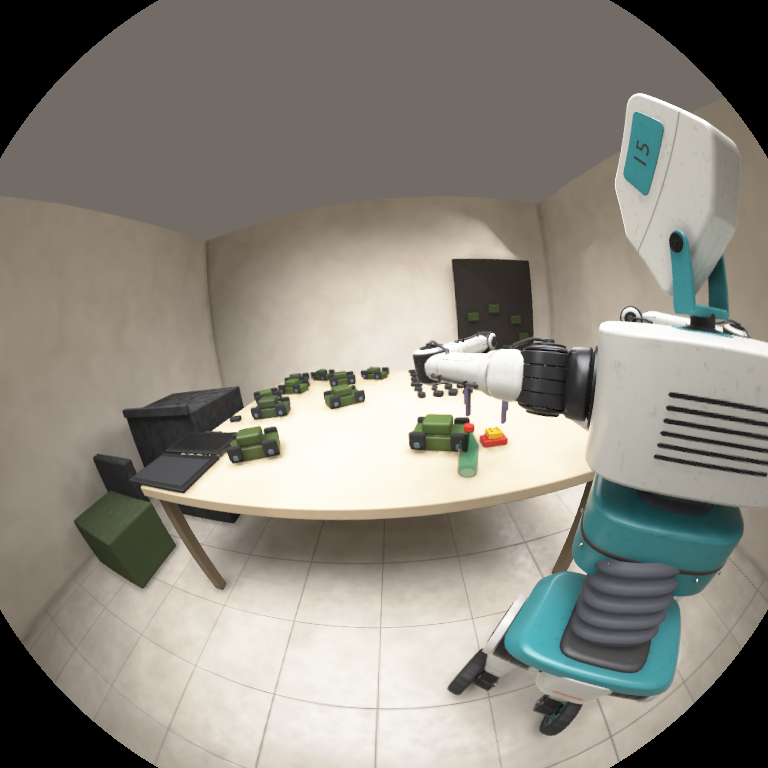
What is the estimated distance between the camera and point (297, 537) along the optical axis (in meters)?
1.42

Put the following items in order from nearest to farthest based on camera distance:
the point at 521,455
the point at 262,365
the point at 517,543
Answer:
the point at 521,455 < the point at 517,543 < the point at 262,365

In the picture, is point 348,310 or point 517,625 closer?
point 517,625

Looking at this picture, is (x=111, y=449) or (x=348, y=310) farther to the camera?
(x=348, y=310)

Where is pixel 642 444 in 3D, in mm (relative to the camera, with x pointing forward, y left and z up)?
(171, -253, -59)

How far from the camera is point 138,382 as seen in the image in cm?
171.0

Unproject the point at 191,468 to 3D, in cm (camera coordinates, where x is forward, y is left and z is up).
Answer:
(87.6, 79.8, -35.0)

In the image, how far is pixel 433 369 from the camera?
1.832ft

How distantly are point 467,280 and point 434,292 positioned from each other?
392 mm

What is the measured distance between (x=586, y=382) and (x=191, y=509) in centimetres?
229.9

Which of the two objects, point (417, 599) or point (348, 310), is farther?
point (348, 310)

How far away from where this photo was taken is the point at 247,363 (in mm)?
3044

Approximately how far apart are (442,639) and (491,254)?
3.33m

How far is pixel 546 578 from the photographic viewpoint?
337mm

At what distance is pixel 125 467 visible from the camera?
104.7cm

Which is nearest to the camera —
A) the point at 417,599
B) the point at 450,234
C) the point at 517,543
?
the point at 417,599

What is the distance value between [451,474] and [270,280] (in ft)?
9.59

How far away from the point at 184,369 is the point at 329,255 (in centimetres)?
206.2

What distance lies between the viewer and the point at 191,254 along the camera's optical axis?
2393 millimetres

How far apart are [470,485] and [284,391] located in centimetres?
161.1

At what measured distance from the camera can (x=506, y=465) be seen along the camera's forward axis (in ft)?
2.63

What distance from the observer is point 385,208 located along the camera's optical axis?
8.399 feet

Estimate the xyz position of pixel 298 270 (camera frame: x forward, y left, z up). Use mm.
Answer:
(2758, 970, 1288)
